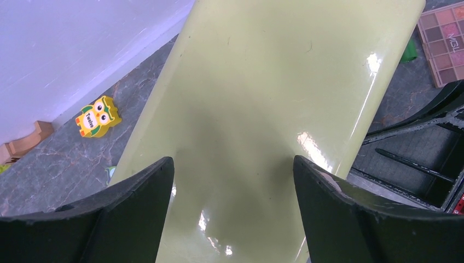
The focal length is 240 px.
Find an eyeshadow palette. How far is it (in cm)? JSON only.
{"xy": [440, 24], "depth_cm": 30.2}
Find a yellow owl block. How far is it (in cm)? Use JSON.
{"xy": [99, 118], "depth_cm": 38.8}
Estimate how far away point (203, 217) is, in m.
0.16
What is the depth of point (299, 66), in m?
0.15
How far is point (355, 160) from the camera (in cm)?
18.5
